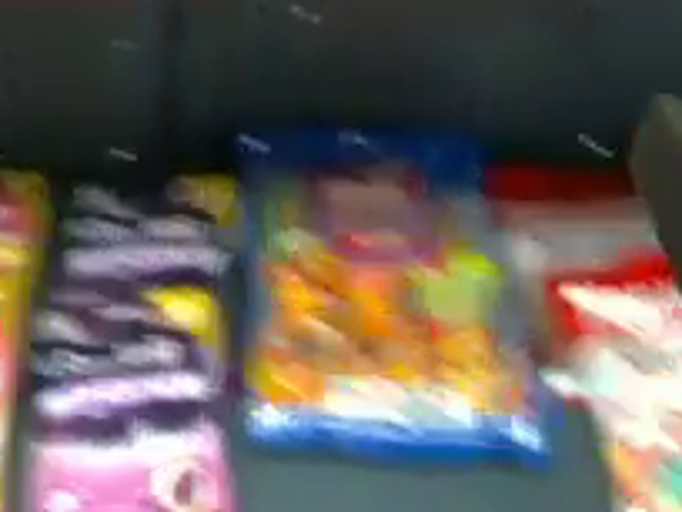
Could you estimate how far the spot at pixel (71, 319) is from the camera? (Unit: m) It's 0.638 meters away.
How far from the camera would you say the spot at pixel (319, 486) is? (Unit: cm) 60.3 centimeters.
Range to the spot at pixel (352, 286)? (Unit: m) It's 0.657 meters away.
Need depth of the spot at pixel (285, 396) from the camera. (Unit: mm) 602 millimeters or so.
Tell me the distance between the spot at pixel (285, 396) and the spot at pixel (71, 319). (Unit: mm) They're about 140 millimeters apart.
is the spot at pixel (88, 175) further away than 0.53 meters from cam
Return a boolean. true
